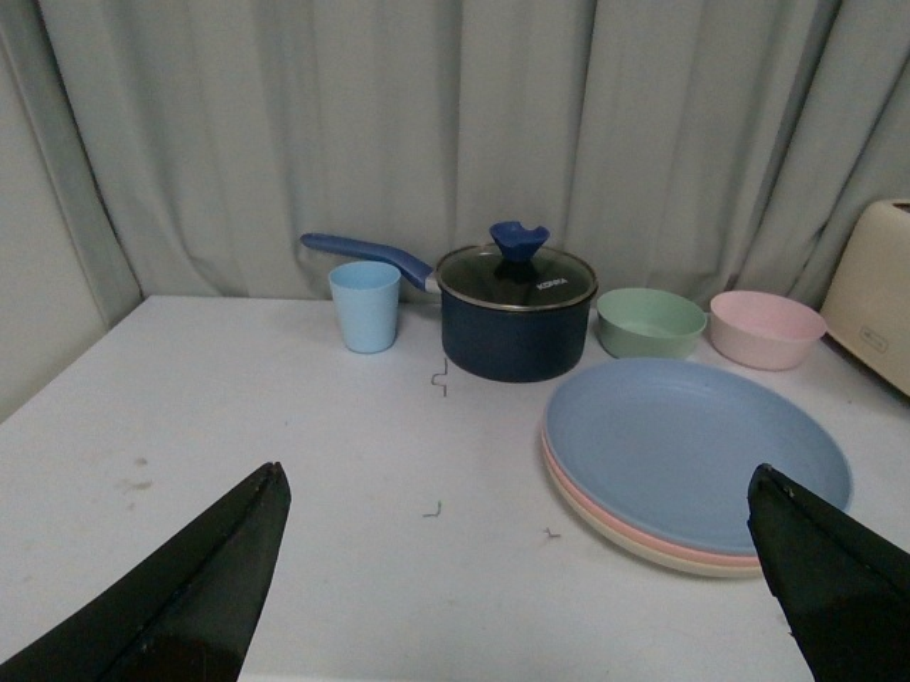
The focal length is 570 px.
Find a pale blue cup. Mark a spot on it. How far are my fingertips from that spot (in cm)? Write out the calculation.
Where the fingertips would meet: at (504, 468), depth ~ 10.2 cm
Pale blue cup: at (364, 284), depth ~ 63.2 cm
Ahead = object depth - fingertip depth = 63.2 - 10.2 = 53.0 cm
Right of the fingertips ~ -10.9 cm
Down from the fingertips ~ -9.3 cm
Total distance = sqrt(ahead**2 + right**2 + down**2) = sqrt(53.0**2 + (-10.9)**2 + (-9.3)**2) = 54.9 cm
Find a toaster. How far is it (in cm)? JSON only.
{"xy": [868, 301], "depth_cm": 60.2}
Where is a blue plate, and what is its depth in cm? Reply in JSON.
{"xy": [661, 439], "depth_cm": 49.0}
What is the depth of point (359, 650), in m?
0.334
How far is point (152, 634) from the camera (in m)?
0.064
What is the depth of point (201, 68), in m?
0.553
